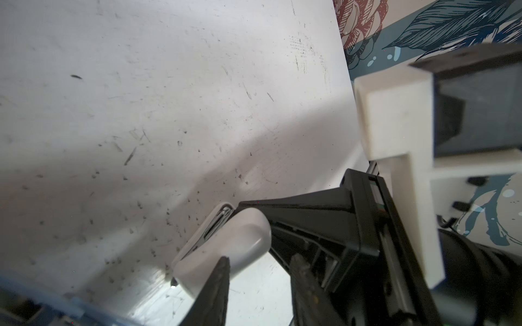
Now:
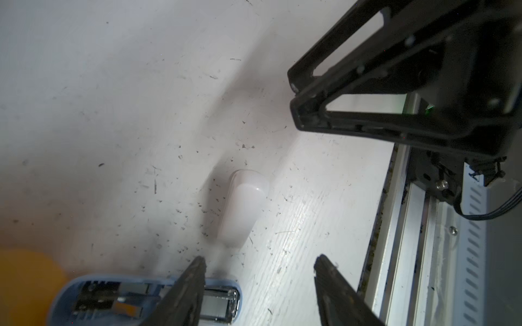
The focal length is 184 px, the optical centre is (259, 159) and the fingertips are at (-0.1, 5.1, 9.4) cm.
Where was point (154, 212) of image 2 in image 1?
[108, 187]
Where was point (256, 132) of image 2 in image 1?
[255, 171]
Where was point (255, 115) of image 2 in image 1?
[261, 155]
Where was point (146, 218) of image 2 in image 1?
[91, 190]
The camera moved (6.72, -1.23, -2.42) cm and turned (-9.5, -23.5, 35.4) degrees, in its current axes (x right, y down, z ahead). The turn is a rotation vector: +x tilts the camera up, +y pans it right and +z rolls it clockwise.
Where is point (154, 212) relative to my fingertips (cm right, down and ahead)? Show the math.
Same point in image 1: (108, 187)
Lens distortion: small
Without the rotation = (108, 187) rotated by (9.5, 23.5, -35.4) degrees = (231, 201)
Shift in x = 231 - 154 = 77 px
Pixels from centre = 231 - 259 = -28 px
Depth = (focal length × move right - pixels from centre × move ahead) / shift = (184 × 6.72 - (-28) × (-2.42)) / 77 = (1236.48 - 67.76) / 77 = 1168.72 / 77 = 15.2 cm
Right of the camera ≈ -8.7 cm
Down from the camera ≈ 4.1 cm
Offset = (right, down, depth) - fingertips = (-8.7, 4.1, 15.2) - (-0.1, 5.1, 9.4) = (-8.6, -1.0, 5.8) cm
Between the fingers? no
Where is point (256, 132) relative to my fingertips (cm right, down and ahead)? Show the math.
Same point in image 1: (255, 171)
Lens distortion: small
Without the rotation = (255, 171) rotated by (9.5, 23.5, -35.4) degrees = (328, 117)
Shift in x = 328 - 256 = 72 px
Pixels from centre = 328 - 259 = 69 px
Depth = (focal length × move right - pixels from centre × move ahead) / shift = (184 × 6.72 - 69 × (-2.42)) / 72 = (1236.48 - (-166.98)) / 72 = 1403.46 / 72 = 19.5 cm
Right of the camera ≈ -0.3 cm
Down from the camera ≈ -2.6 cm
Offset = (right, down, depth) - fingertips = (-0.3, -2.6, 19.5) - (-0.1, 5.1, 9.4) = (-0.2, -7.7, 10.1) cm
Between the fingers? no
